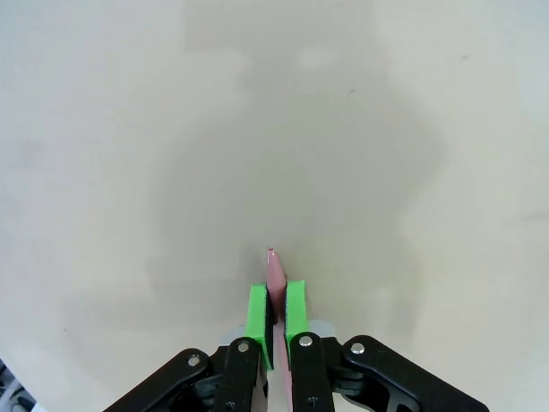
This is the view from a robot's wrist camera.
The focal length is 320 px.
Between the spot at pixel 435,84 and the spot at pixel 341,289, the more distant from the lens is the spot at pixel 341,289.
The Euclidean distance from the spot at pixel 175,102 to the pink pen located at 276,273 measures 9 centimetres.
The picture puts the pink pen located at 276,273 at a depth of 15 centimetres.
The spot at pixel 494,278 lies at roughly 16 centimetres from the camera.
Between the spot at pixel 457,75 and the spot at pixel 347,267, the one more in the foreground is the spot at pixel 457,75.
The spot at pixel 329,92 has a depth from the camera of 13 centimetres.
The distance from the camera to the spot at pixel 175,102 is 13 centimetres.
